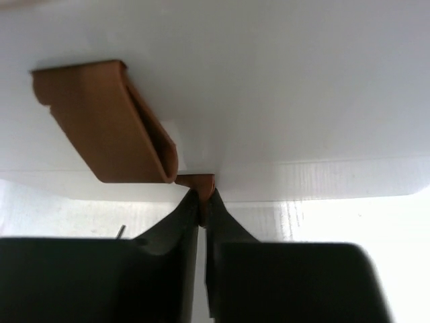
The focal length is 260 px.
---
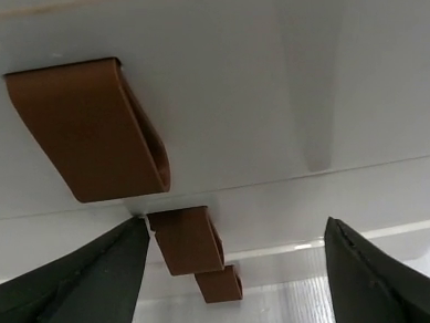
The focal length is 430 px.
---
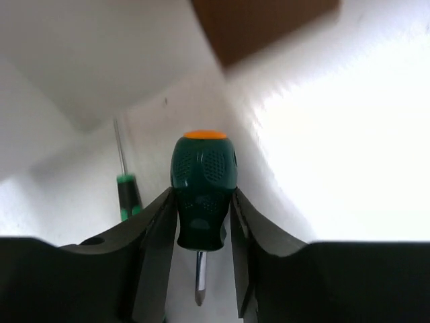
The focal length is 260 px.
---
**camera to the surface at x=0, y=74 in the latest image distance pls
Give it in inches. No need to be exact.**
Approximately 7 in.

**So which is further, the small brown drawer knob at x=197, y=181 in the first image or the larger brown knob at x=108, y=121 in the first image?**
The small brown drawer knob.

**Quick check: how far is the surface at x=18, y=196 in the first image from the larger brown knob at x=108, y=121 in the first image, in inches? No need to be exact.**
Approximately 8 in.

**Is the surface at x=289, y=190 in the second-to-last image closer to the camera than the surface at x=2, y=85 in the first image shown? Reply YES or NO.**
NO.

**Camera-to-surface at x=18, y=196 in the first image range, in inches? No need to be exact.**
Approximately 8 in.

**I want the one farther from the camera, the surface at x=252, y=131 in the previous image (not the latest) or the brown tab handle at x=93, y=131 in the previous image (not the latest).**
The surface at x=252, y=131 in the previous image (not the latest).

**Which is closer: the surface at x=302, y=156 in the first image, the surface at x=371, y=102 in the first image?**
The surface at x=371, y=102 in the first image.

